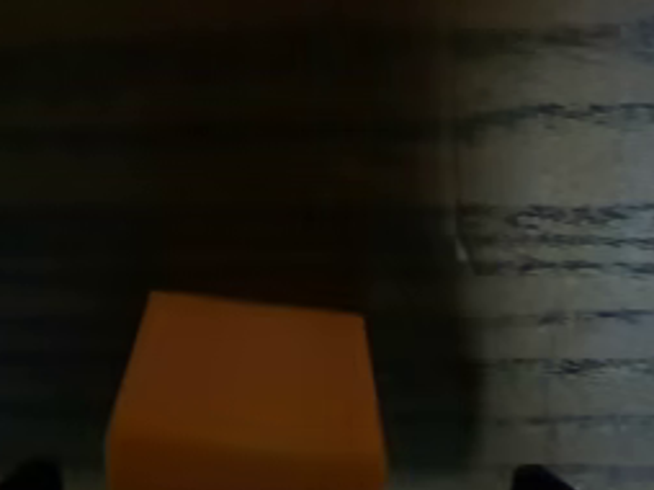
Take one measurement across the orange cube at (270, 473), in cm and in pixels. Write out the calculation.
Actual size ≈ 2.5 cm
Edges: (109, 458), (381, 484)
Size in pixels = √((381 − 109)² + (484 − 458)²) = 273 px
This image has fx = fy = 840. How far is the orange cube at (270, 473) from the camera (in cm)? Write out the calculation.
Distance = focal length × actual size / size in pixels = 840 × 2.5 / 273 = 7.7 cm
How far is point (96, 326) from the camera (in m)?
0.10
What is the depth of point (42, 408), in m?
0.10
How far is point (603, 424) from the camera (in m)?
0.10
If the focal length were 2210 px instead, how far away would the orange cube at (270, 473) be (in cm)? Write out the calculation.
Distance = focal length × actual size / size in pixels = 2210 × 2.5 / 273 = 20.2 cm
